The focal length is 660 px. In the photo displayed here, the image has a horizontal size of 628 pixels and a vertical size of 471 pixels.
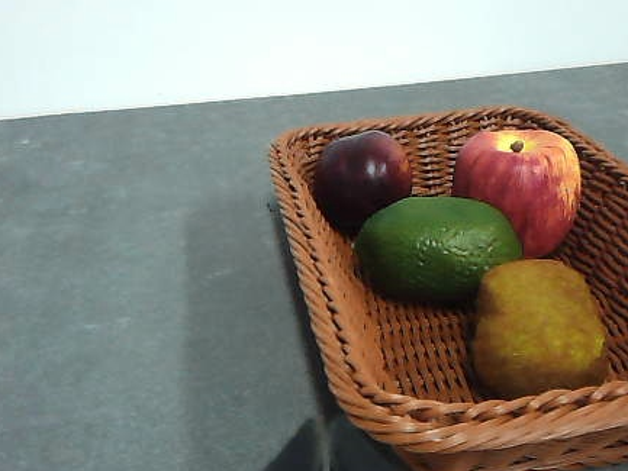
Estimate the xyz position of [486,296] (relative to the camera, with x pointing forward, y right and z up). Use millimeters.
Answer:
(280, 74, -26)

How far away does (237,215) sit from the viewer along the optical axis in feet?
1.56

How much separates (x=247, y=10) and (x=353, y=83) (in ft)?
0.44

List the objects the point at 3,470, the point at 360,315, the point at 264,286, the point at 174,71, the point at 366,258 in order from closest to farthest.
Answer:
the point at 3,470 → the point at 360,315 → the point at 366,258 → the point at 264,286 → the point at 174,71

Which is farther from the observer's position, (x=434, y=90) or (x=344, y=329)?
(x=434, y=90)

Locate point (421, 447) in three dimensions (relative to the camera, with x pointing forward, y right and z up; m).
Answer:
(0.201, 0.033, -0.066)

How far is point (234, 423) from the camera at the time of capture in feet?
0.96

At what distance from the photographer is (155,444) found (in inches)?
11.14

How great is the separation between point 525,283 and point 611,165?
13.4 centimetres

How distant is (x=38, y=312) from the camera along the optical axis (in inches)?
14.82

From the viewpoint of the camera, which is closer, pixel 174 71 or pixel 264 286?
pixel 264 286

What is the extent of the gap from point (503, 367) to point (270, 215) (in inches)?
9.79

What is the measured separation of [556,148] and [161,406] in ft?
0.80

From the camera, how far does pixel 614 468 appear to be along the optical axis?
0.26 meters

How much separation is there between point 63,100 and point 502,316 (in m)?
0.56

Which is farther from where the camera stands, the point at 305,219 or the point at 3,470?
the point at 305,219

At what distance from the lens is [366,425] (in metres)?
0.20

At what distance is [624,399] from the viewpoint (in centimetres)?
20.8

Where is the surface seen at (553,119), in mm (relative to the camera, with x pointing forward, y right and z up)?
(433, 156, 75)

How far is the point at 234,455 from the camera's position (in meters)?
0.28

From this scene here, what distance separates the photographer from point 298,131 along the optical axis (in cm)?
44.0

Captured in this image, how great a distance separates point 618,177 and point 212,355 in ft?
0.79

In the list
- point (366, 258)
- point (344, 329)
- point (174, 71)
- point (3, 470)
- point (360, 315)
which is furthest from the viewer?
point (174, 71)
